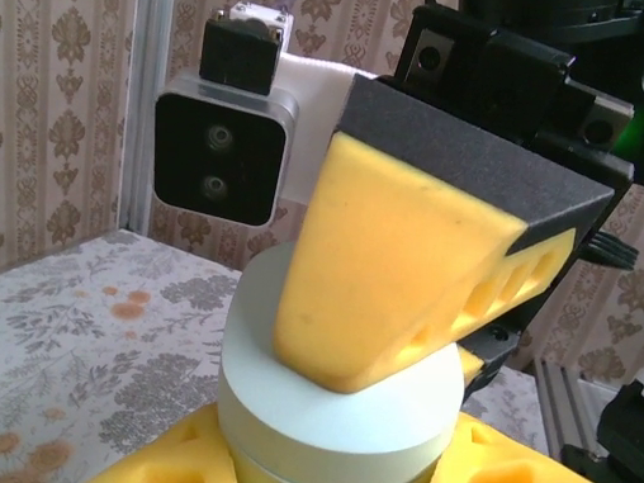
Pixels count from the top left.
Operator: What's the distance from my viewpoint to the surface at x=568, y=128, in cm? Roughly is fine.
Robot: Roughly 12 centimeters.
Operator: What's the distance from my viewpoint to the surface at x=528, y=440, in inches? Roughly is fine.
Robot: Roughly 22 inches from the viewpoint.
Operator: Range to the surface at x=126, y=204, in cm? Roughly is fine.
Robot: The surface at x=126, y=204 sits about 88 centimeters away.
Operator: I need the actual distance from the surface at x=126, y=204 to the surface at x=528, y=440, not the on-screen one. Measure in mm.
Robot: Just about 735 millimeters.
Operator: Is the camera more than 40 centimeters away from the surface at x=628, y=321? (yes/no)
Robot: Yes.
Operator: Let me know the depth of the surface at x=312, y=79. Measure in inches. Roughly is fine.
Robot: The depth is 6 inches.
